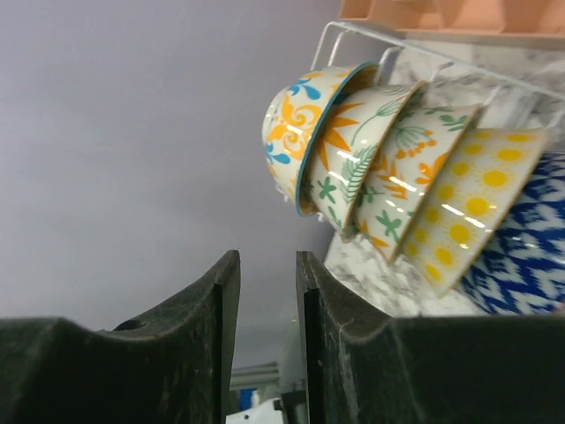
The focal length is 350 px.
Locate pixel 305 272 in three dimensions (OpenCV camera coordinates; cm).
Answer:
(0.7, 2.0, 11.7)

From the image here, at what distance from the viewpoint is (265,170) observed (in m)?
0.568

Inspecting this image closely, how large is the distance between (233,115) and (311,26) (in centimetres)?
16.8

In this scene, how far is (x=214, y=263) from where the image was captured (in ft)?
2.028

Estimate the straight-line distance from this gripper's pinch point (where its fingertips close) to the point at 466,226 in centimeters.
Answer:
10.3

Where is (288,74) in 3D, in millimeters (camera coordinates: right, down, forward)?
(6, -205, 511)

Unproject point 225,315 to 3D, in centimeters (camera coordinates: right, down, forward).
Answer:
(-1.8, 3.2, 10.8)

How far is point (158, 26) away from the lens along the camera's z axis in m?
0.434

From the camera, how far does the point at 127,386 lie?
0.048m

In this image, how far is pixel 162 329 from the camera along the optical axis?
7.0 centimetres

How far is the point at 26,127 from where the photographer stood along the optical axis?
1.432 feet

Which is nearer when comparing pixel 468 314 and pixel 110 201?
pixel 468 314

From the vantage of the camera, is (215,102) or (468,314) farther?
(215,102)

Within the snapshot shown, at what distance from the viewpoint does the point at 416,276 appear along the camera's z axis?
440mm

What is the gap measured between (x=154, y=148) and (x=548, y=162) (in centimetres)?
46.0

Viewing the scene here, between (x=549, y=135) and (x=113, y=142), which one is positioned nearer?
(x=549, y=135)

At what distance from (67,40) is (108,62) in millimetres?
47

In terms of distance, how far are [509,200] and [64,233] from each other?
21.92 inches

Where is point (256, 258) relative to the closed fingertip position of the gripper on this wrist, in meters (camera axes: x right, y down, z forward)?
(-0.044, 0.064, 0.492)

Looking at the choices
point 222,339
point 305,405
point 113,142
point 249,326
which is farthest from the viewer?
point 249,326

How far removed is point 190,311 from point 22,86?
0.479 m

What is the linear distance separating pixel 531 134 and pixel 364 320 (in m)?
0.167

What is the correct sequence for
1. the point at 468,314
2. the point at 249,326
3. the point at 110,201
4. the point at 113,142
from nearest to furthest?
the point at 468,314, the point at 113,142, the point at 110,201, the point at 249,326

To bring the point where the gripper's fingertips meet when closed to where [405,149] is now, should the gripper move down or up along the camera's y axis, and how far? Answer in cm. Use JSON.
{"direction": "up", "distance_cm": 5.4}

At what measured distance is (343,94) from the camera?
0.741 feet

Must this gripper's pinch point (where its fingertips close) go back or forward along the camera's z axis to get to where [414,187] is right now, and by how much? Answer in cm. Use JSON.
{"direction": "forward", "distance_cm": 3.5}

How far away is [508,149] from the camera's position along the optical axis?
177mm
